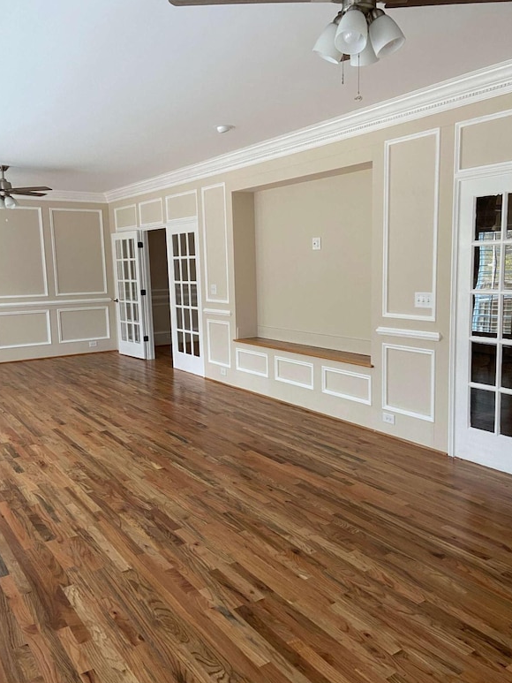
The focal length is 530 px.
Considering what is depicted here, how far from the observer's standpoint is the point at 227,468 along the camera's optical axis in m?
3.87

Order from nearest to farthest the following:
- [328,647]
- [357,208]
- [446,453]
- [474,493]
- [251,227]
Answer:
1. [328,647]
2. [474,493]
3. [446,453]
4. [357,208]
5. [251,227]

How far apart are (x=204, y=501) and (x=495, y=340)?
88.2 inches

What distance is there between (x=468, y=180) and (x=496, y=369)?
52.2 inches

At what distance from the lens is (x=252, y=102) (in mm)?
4113

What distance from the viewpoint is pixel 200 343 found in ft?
23.2

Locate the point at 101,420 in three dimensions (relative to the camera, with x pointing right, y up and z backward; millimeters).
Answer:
(-1518, -771, -5170)

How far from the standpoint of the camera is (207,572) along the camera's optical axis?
2560 millimetres

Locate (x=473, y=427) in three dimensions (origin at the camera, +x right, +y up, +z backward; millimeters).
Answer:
(1574, -620, -3849)

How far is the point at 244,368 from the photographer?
6265mm

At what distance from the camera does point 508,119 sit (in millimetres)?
3464

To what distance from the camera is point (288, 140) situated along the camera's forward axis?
5184mm

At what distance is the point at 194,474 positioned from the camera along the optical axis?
3771 millimetres

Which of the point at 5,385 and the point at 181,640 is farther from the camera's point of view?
the point at 5,385

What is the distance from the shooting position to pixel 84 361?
8.48m

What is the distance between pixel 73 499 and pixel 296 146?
12.3ft

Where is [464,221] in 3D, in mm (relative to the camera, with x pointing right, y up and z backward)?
(1472, 846, -3767)

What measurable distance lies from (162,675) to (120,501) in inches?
62.0

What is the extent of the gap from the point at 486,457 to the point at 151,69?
345cm

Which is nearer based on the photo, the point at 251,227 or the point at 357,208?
the point at 357,208

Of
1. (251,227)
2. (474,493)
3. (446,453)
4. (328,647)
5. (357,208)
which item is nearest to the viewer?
(328,647)

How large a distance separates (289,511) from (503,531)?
1.19 m

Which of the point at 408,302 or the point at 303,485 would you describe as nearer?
the point at 303,485
